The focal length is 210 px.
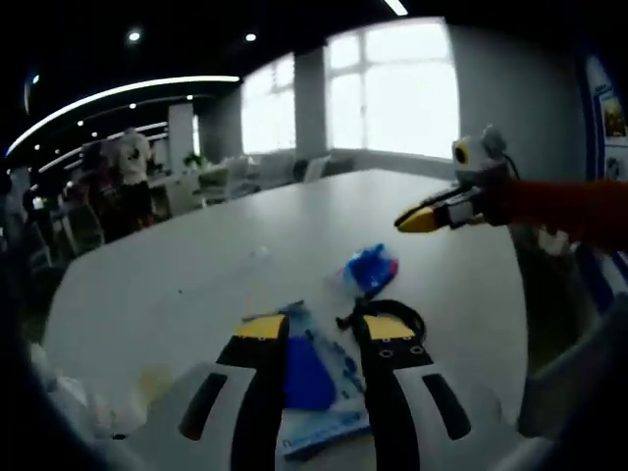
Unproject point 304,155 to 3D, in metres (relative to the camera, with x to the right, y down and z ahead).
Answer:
(-0.270, -1.133, 3.038)

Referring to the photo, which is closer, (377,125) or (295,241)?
(295,241)

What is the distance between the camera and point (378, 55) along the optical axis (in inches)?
70.54

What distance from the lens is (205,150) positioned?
16.977 feet

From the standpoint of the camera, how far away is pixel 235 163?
2420mm

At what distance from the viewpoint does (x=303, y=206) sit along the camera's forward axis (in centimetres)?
83.9

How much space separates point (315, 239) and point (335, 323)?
29.0cm

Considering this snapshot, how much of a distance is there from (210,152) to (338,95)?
4.293m

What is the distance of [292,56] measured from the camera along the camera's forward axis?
2.494m

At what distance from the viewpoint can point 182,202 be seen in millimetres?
2415

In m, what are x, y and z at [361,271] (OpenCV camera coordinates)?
(0.074, 0.078, 0.384)

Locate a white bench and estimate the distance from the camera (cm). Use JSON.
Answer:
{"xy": [245, 265], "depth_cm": 44.3}

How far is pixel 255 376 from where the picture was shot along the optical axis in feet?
0.174

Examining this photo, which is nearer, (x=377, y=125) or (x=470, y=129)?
(x=470, y=129)

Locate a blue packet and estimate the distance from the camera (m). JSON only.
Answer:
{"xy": [306, 379], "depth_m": 0.200}

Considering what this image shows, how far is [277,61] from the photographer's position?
9.054 feet

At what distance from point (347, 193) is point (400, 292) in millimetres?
740

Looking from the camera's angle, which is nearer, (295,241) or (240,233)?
(295,241)

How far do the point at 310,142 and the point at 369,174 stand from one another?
1.598 m
